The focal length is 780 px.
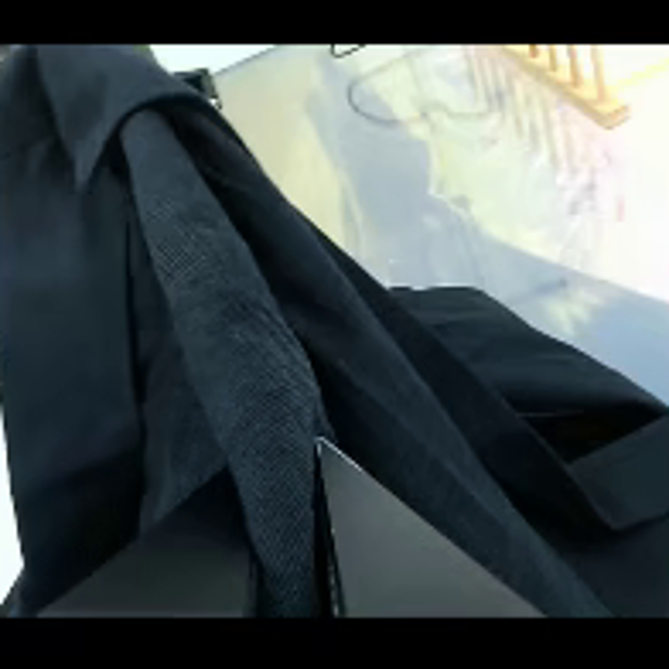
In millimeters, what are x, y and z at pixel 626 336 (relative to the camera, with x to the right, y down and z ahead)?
(168, 1, 463)

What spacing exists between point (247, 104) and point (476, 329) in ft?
1.91

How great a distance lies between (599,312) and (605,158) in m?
0.17

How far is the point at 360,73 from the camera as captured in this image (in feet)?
2.89

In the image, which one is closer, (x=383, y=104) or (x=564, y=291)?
(x=564, y=291)

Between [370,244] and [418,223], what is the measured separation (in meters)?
0.04

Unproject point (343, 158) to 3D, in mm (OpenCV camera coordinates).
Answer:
(8, -165, 747)

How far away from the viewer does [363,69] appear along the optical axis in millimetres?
884

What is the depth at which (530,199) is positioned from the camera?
599 mm

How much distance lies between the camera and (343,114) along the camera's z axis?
32.23 inches

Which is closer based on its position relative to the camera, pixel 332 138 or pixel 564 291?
pixel 564 291

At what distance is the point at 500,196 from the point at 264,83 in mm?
446

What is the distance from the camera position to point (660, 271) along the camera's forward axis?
49.4 centimetres

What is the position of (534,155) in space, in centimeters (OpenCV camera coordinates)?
(15.8, -14.2, 64.2)

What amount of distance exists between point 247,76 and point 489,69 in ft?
1.13

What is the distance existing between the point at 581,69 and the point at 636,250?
0.875 ft

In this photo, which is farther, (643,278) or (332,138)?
(332,138)

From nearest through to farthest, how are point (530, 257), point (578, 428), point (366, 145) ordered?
point (578, 428)
point (530, 257)
point (366, 145)

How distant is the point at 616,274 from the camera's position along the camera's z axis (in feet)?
1.66

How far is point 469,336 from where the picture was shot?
1.446 ft

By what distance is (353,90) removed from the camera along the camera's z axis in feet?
2.81

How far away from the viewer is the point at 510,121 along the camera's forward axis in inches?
27.40

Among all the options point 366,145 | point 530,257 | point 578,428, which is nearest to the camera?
point 578,428
